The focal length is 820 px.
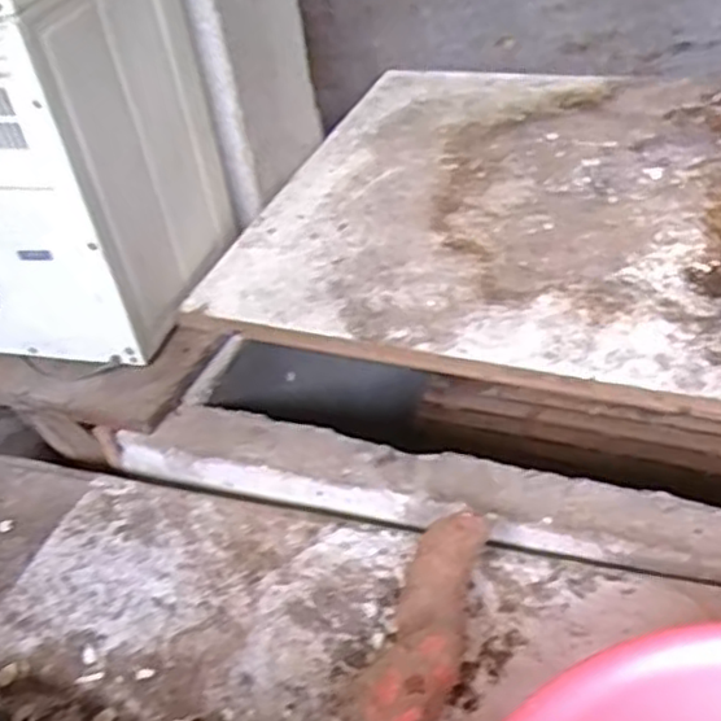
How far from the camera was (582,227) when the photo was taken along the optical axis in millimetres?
1060

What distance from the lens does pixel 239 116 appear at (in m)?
1.10

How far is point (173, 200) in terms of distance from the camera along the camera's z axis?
1.02 m

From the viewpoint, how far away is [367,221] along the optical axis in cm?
112.1

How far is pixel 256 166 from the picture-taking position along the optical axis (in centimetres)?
115.3

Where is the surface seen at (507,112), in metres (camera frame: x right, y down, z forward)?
(0.233, -0.389, 1.340)

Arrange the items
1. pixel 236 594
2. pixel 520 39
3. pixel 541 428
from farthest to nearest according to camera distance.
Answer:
1. pixel 541 428
2. pixel 520 39
3. pixel 236 594

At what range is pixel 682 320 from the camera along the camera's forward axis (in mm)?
887

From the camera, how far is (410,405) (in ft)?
5.10

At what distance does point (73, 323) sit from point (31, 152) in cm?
20.5

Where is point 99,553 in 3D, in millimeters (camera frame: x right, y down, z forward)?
(-253, 187, 778)

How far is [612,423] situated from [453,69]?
2.315 feet

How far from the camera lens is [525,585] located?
69.3 centimetres

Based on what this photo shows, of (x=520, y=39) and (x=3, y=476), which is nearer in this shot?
(x=3, y=476)

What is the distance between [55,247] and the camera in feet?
2.87

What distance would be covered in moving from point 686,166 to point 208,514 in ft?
2.62

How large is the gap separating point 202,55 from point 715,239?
0.66m

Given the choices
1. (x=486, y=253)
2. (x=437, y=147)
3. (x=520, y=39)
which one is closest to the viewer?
(x=486, y=253)

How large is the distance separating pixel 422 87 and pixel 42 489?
3.073 ft

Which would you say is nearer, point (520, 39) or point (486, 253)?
point (486, 253)

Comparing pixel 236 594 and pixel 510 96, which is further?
pixel 510 96

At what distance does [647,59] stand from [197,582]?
3.739ft

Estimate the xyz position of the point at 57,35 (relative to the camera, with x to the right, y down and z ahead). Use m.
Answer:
(-0.279, -0.297, 0.784)
